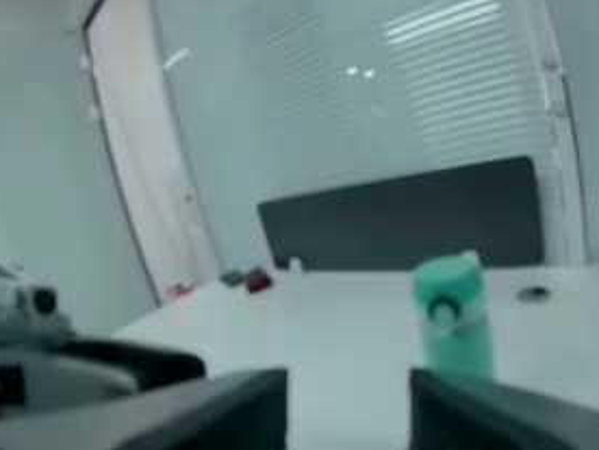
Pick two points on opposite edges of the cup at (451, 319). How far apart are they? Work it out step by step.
Real size ≈ 5.3 cm
Opposite edges: (418, 324), (487, 314)
Apparent size = √((487 − 418)² + (324 − 314)²) = 70 px
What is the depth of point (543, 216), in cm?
61.1
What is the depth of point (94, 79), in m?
1.742
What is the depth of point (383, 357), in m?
0.513
